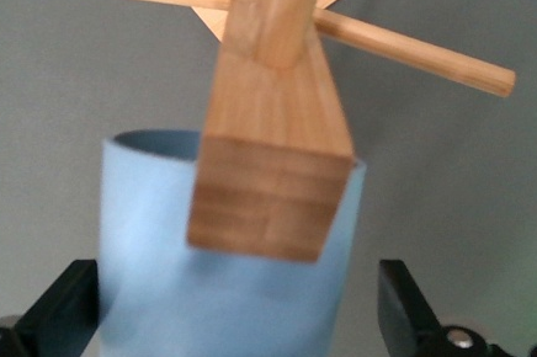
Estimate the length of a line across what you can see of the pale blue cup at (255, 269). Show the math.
Real size ≈ 6.9 cm
Endpoints: (98, 264), (345, 273)
Size in the image = √((345 - 98)² + (273 - 264)²) = 247 px
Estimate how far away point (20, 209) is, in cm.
51.3
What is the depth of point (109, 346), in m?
0.14
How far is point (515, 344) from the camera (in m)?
0.60
